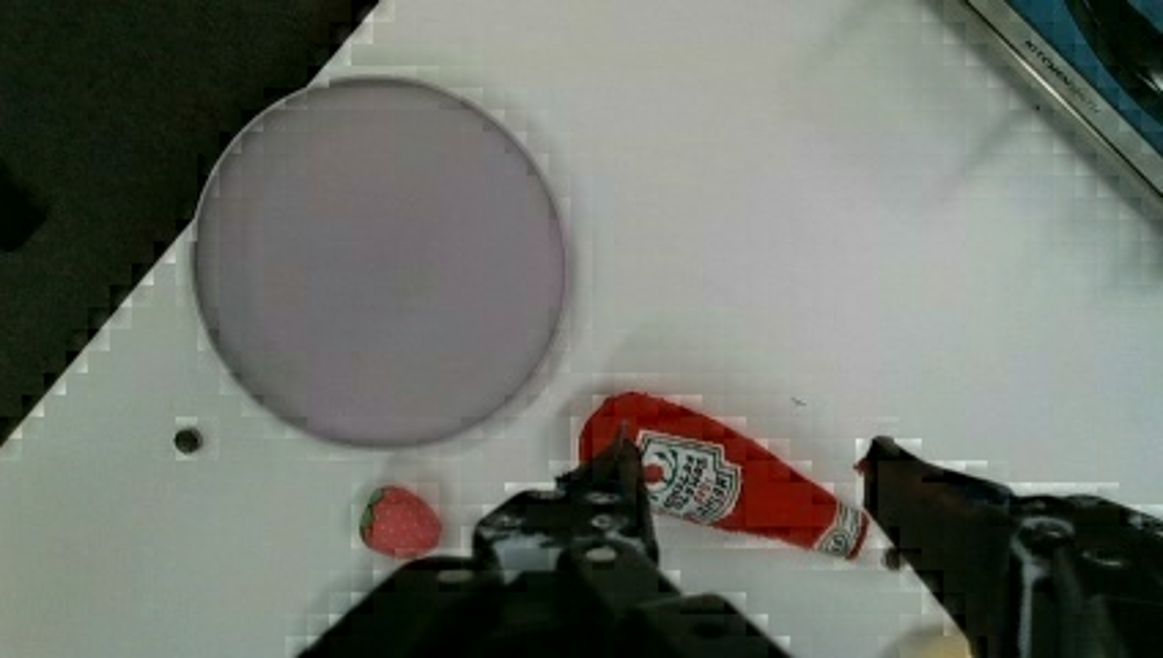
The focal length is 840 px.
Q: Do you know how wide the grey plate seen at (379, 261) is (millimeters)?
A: 239 mm
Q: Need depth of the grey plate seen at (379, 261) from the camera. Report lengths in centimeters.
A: 55.2 cm
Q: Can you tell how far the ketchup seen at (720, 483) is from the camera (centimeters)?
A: 54.1 cm
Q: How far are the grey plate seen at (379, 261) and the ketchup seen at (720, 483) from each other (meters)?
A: 0.262 m
